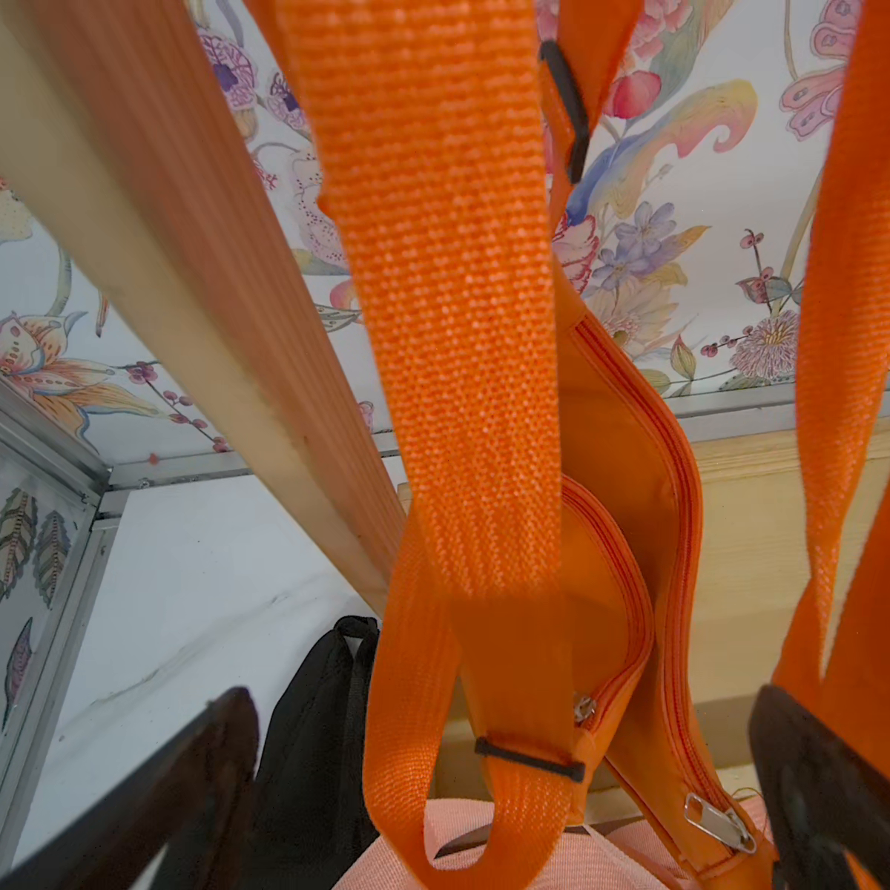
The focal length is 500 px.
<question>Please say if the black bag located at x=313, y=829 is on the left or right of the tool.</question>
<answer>left</answer>
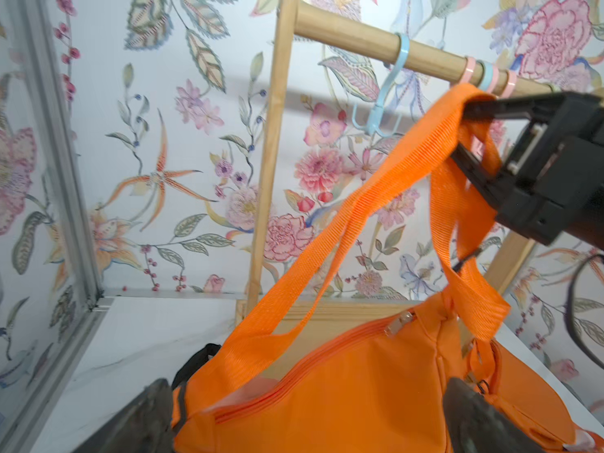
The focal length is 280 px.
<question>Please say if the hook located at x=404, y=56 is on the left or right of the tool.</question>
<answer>right</answer>
